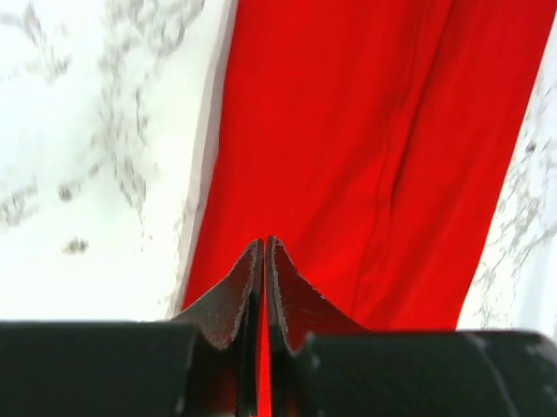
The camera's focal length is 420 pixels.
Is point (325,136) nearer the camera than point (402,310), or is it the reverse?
That would be point (325,136).
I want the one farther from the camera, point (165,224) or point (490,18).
Point (490,18) is further.
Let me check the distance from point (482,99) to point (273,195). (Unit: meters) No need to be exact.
The distance is about 0.17 m.
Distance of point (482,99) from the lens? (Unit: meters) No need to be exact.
Depth: 0.29 m.
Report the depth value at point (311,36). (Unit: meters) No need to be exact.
0.21 m, roughly.
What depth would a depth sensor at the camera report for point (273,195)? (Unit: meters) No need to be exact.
It's about 0.23 m away.
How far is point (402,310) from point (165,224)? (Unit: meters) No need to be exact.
0.18 m or so.
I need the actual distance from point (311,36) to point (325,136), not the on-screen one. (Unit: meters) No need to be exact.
They're about 0.05 m apart.
